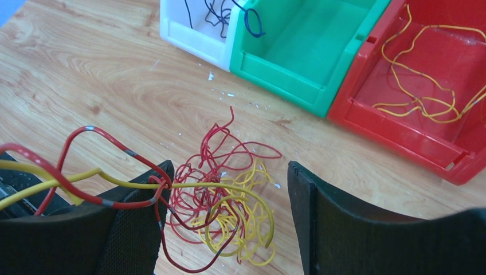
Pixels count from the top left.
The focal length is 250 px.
**Question:** Which way is the white plastic bin seen at (199, 40) from the fingertips, left or right, and how far?
1: left by 1.7 in
2: right by 1.7 in
**Answer:** 1

**Question:** In this picture, the green plastic bin seen at (294, 61) is left of the gripper or right?
1: left
2: right
**Answer:** 2

**Question:** Check: the red plastic bin seen at (444, 146) lies to the left of the end effector?
1: Yes
2: No
**Answer:** 2

